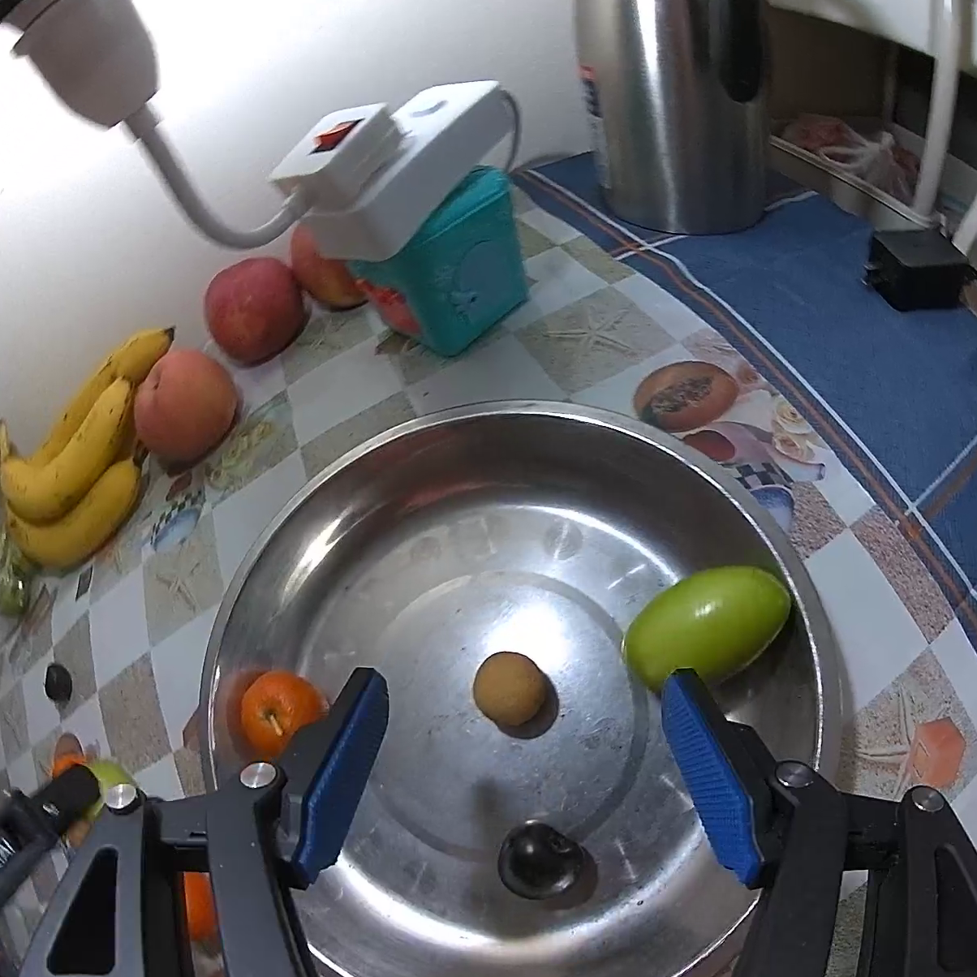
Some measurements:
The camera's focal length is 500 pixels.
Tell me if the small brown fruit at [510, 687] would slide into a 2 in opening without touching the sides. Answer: Yes.
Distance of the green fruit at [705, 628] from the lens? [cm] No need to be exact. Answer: 14 cm.
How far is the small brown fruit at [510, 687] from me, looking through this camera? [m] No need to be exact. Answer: 0.16 m.
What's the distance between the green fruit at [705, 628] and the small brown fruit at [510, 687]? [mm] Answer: 64 mm.
